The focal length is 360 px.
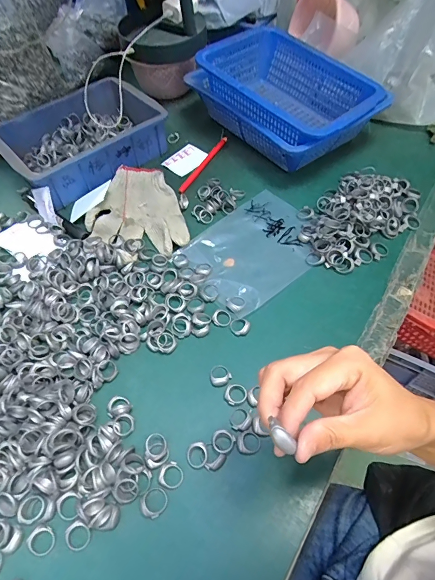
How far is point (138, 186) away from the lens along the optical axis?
58.5 cm

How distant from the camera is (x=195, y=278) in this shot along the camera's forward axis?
1.545 ft

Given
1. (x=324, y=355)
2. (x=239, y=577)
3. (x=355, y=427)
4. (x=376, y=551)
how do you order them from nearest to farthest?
(x=355, y=427)
(x=324, y=355)
(x=239, y=577)
(x=376, y=551)

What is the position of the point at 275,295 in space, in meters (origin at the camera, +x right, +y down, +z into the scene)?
(0.073, 0.006, 0.455)

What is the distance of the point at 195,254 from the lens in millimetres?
502

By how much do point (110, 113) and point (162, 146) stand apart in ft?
0.499

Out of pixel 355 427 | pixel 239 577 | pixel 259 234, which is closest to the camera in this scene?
pixel 355 427

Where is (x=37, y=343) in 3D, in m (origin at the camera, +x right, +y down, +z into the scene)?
(-0.212, 0.063, 0.425)

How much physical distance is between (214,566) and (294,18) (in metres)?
1.154

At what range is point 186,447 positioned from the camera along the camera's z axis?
357 millimetres

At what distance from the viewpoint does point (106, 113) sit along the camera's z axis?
2.286ft

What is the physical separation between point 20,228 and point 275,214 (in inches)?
15.21

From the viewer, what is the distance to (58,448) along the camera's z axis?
0.341 meters

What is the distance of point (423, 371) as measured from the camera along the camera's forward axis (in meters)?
0.875

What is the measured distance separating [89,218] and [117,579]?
426mm

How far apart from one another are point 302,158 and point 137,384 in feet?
1.384

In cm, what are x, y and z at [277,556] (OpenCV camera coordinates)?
(5.1, 22.6, 30.7)

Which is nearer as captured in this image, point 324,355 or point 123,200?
point 324,355

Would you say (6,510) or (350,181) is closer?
(6,510)

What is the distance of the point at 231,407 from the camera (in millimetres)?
377

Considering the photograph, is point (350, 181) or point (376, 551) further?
point (350, 181)

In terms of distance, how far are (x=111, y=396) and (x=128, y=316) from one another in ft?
0.307

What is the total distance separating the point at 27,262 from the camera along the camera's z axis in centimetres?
50.1
